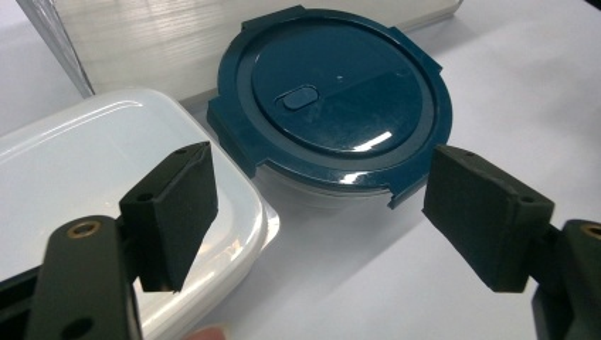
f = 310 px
**Question:** Does the spot at pixel x=545, y=159 appear deeper in the image than the round container at x=338, y=112? (yes/no)
**Answer:** Yes

**Question:** From where this photo was taken, how far away is the spot at pixel x=372, y=163 in inches? Leave out the unit.
**Answer:** 6.4

**Question:** Pick the farther one: the spot at pixel x=156, y=284 or the spot at pixel x=228, y=106.
**Answer:** spot at pixel x=228, y=106

**Question:** what is distance of the spot at pixel x=407, y=242 to the camera
Measure in inches. Leave out the unit.
**Answer:** 8.4

**Question:** Estimate depth: the spot at pixel x=70, y=242. Measure in inches. Leave out the unit.
**Answer:** 2.5

**Question:** Determine the distance from the round container at x=338, y=112 to the spot at pixel x=156, y=284. Measure in inches. Leave out the unit.
**Answer:** 5.1

**Question:** Tell me the distance from the camera to the spot at pixel x=318, y=289. Measure in inches. Leave out the unit.
**Answer:** 7.4

